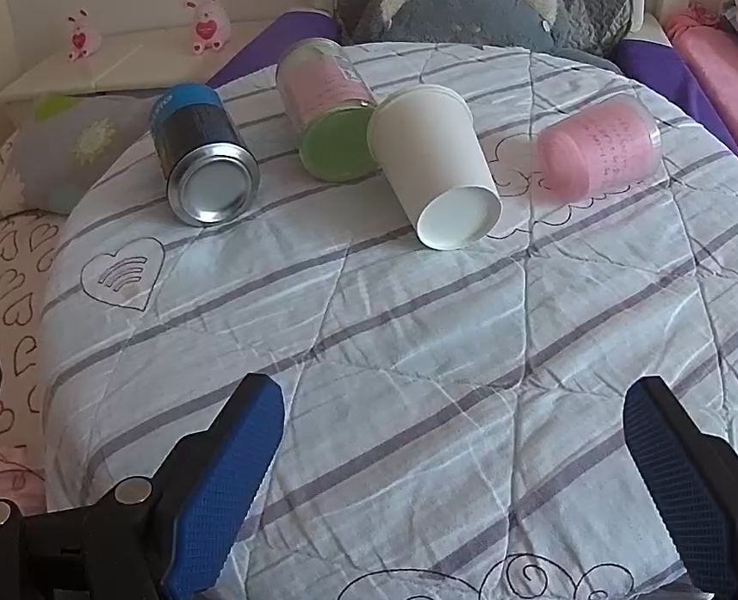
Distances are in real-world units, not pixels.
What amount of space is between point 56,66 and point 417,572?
1.77 metres

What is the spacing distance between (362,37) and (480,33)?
0.27 m

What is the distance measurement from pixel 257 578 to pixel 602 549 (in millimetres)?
144

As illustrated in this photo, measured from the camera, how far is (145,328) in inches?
11.46

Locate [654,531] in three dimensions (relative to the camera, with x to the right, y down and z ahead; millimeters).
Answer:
(116, 103, 188)

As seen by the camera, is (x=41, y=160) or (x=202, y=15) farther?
(x=202, y=15)

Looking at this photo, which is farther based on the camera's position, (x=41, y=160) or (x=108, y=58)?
(x=108, y=58)

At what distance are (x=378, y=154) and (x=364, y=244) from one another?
63 millimetres

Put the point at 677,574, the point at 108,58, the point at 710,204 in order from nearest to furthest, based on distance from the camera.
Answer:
the point at 677,574 → the point at 710,204 → the point at 108,58

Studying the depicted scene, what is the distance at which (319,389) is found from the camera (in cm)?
25.7

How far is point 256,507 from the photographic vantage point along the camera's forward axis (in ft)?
0.72

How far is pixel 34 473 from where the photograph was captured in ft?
1.86

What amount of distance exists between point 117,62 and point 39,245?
0.60 meters

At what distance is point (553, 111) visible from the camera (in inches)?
16.81

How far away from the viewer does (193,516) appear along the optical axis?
7.8cm

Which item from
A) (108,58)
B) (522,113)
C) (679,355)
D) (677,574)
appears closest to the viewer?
(677,574)

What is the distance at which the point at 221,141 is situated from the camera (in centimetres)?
32.3

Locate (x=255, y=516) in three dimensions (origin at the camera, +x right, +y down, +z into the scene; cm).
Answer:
(-5.2, 9.5, 21.7)

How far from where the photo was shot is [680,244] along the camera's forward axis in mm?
300

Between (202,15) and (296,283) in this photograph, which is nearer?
(296,283)

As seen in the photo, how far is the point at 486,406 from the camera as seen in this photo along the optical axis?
240 mm

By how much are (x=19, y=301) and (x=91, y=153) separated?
14.40 inches

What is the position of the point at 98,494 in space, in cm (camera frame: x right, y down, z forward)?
(-14.7, 10.5, 24.5)
